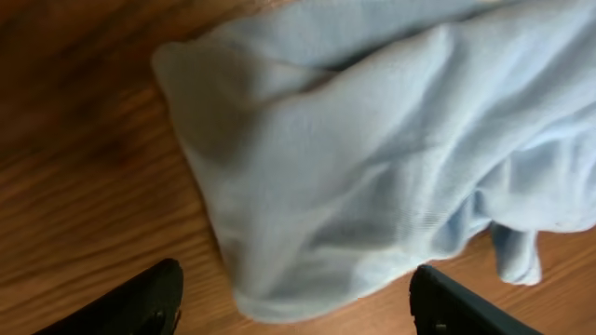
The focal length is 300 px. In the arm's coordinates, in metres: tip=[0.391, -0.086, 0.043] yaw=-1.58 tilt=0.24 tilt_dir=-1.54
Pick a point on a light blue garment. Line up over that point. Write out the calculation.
Light blue garment: pixel (384, 117)
Going straight down, the gripper lands at: (282, 231)
Offset right in the picture ≈ 0.035 m
Offset up in the picture ≈ 0.044 m
Picture right, in the arm's axes = (cos(yaw), sin(yaw)) = (cos(-1.58), sin(-1.58)) = (-0.009, -1.000)
Picture up, in the arm's axes = (-sin(yaw), cos(yaw)) = (1.000, -0.009)
Move = offset right · picture right + offset up · picture up = 0.035 · (-0.009, -1.000) + 0.044 · (1.000, -0.009) = (0.044, -0.035) m
New position = tip + move = (0.391, -0.086) + (0.044, -0.035) = (0.435, -0.121) m
Distance to move = √(0.044² + (-0.035)²) = 0.056 m
Lined up before moving (within 0.02 m)? 0.056 ≥ 0.02, so no
